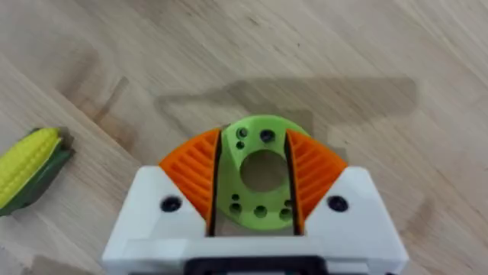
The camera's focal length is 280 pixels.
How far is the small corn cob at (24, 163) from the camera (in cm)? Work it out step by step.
Actual size ~ 4.0 cm
Edge pixels: (11, 148), (46, 188)
Size in the image = sqrt((46 - 11)**2 + (188 - 148)**2) = 53 px
Depth = focal length * actual size / size in the image = 280 * 4.0 / 53 = 21.1 cm
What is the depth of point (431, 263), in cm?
22.8
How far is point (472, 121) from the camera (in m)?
0.218
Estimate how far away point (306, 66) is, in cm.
21.8
